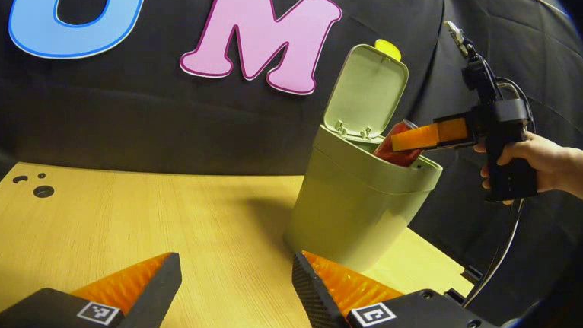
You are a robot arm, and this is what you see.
Query: Check which of pixel (x=409, y=1) and pixel (x=320, y=218) is farther from the camera.
Result: Pixel (x=409, y=1)
Query: Can you tell me whether pixel (x=115, y=81) or pixel (x=141, y=119) is closer to the camera?
Result: Pixel (x=115, y=81)
Query: Looking at this photo, what's the depth of pixel (x=435, y=209)? Round it.
Result: About 37 in
